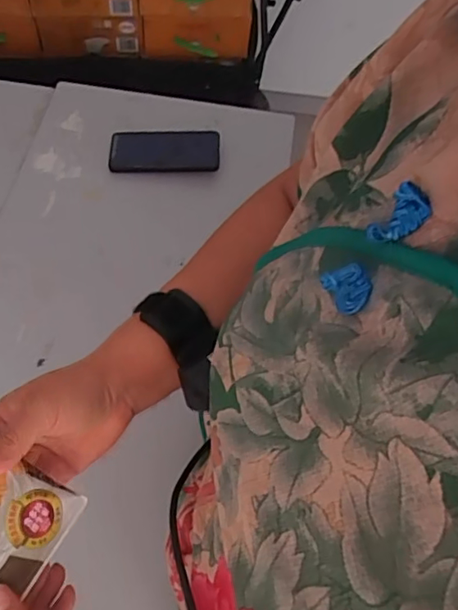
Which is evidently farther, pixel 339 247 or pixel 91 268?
pixel 91 268

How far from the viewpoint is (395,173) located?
0.24 meters

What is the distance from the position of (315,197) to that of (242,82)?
134.8 cm

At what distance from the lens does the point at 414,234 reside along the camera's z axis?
0.23 metres

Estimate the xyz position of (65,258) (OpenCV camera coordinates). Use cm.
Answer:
(-21.9, -5.8, 69.6)

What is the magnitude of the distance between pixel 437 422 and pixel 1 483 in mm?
242

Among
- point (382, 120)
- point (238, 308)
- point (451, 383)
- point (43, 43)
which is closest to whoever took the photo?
point (451, 383)

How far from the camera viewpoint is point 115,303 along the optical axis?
702 mm

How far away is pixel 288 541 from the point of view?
0.730ft

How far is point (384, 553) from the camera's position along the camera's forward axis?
7.82 inches

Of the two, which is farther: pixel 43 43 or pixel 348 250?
pixel 43 43

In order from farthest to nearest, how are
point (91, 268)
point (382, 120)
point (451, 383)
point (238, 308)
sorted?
point (91, 268)
point (238, 308)
point (382, 120)
point (451, 383)

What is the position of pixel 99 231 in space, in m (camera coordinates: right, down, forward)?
(-0.184, -0.098, 0.742)

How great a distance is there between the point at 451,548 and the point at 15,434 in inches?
9.12

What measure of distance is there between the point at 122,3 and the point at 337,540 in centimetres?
143.9

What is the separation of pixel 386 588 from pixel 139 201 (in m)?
0.67

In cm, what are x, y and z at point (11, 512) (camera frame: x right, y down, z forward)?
(-13.2, 12.7, 30.0)

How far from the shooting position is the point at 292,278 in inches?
11.06

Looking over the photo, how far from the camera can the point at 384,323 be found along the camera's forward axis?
0.739ft

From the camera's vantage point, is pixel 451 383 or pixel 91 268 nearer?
pixel 451 383

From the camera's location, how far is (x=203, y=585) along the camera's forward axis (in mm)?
278

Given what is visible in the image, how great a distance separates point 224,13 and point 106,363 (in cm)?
123.5

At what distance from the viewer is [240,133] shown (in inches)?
34.19
